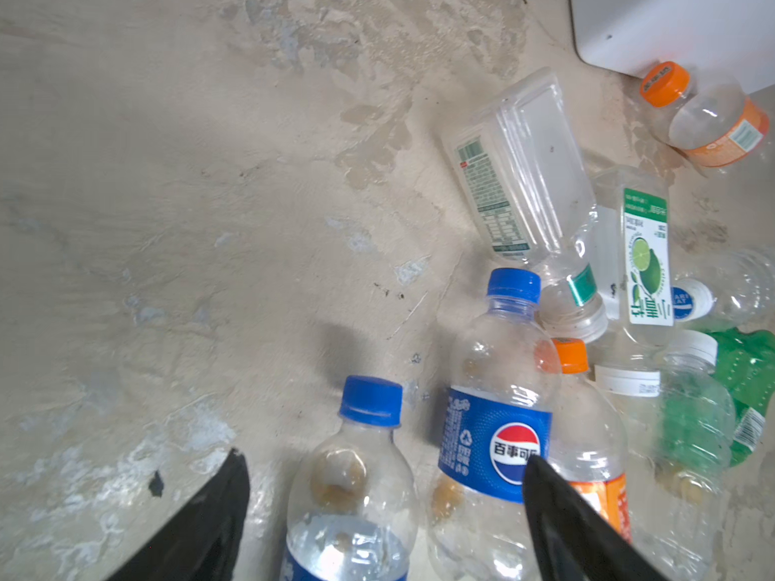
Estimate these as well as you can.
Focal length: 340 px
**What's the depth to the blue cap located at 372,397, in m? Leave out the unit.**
0.161

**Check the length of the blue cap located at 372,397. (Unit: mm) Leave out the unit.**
29

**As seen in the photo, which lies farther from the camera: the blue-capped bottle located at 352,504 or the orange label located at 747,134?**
orange label

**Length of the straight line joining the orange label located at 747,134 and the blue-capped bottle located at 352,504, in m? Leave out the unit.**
0.429

